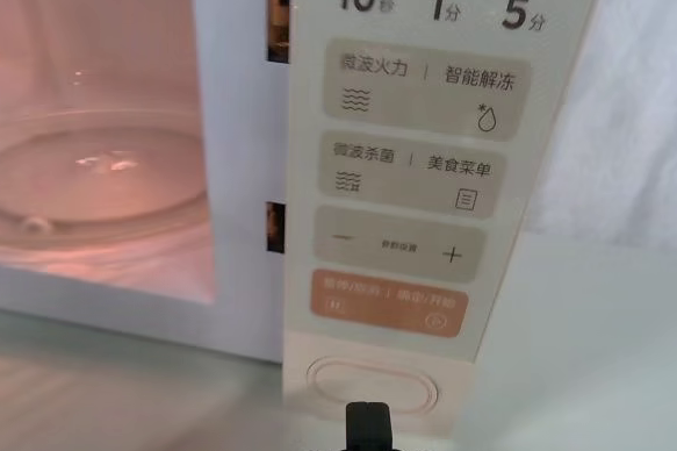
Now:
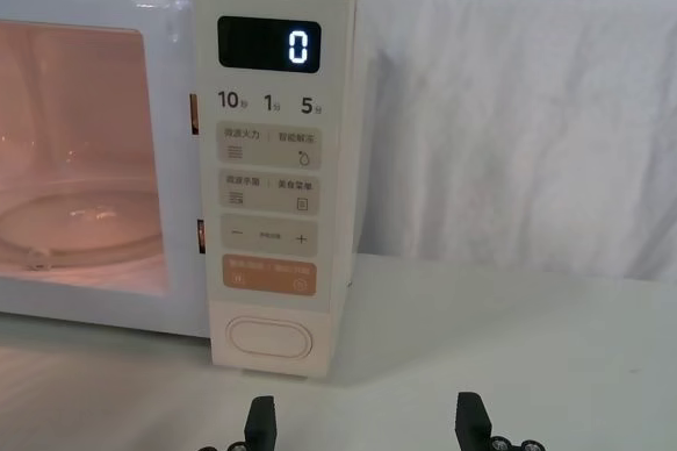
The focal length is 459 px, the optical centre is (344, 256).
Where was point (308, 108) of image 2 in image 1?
[517, 18]
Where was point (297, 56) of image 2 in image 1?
out of view
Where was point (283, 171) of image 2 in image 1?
[443, 140]
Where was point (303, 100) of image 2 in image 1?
[511, 1]
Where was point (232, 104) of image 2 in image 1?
[363, 3]
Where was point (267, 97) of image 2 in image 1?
out of view
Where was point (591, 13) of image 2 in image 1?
out of view
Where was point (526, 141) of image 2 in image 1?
out of view
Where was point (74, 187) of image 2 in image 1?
[85, 122]
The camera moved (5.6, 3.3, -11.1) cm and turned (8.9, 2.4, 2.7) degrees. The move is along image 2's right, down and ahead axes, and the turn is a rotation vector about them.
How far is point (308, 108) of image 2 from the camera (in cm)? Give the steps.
Match in image 1: (517, 18)
Lens distortion: small
Without the rotation = (517, 18) rotated by (-8.9, -2.4, -2.7) degrees = (476, 98)
Shift in x = 476 - 308 = 168 px
Pixels from centre = 476 - 344 = 132 px
Depth = (focal length · move right - pixels from centre · move ahead) / shift = (459 · 5.6 - 132 · (-11.1)) / 168 = (2570.4 - (-1465.2)) / 168 = 4035.6 / 168 = 24.0 cm
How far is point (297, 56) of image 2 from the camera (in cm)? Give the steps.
Match in image 1: out of view, so can't triangulate
Depth by eye ≈ 22.9 cm
